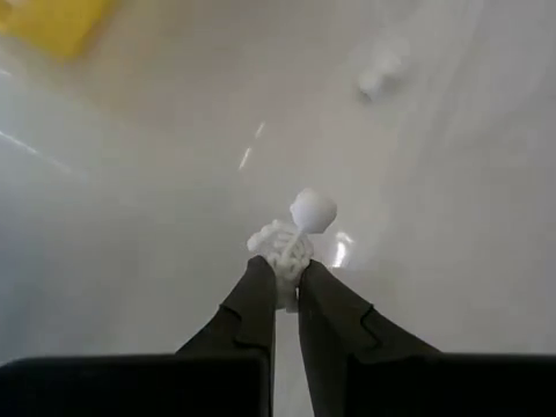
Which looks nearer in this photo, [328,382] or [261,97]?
[328,382]

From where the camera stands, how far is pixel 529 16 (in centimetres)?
22.8

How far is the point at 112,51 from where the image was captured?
0.213m

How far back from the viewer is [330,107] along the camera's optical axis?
0.215 m

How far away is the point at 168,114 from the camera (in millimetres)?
210

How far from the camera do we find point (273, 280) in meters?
0.091

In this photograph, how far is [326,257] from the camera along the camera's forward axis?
204 mm

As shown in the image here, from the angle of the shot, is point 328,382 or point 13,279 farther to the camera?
point 13,279

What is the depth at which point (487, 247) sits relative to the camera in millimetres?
209

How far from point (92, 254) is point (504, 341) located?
8.87 inches

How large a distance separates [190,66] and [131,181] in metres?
0.074

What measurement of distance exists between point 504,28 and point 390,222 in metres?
0.134

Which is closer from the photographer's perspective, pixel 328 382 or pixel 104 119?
pixel 328 382

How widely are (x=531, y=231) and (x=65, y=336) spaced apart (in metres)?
0.258

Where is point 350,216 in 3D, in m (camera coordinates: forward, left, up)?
(0.208, -0.039, -0.004)

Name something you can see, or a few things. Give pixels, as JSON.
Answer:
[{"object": "small white skeleton", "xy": [297, 232]}]

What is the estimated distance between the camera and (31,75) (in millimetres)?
209

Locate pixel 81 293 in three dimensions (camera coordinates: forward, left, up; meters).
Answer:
(0.195, 0.106, -0.046)
